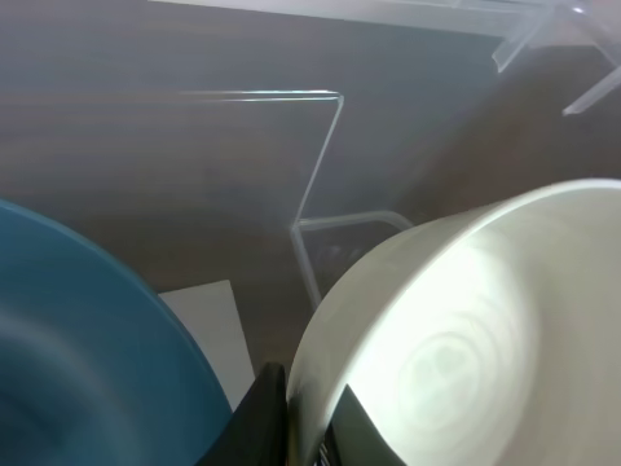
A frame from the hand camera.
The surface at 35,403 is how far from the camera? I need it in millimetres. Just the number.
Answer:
140
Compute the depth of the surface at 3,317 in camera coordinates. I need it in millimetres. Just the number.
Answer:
135
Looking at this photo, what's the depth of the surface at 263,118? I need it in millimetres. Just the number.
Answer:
264
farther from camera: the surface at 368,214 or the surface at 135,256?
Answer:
surface at 368,214
